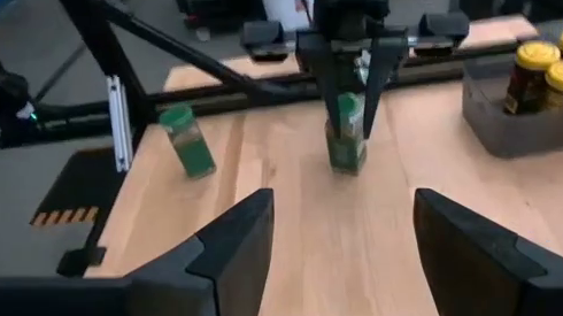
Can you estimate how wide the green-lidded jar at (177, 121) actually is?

3.9cm

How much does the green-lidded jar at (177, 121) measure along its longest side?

11.1cm

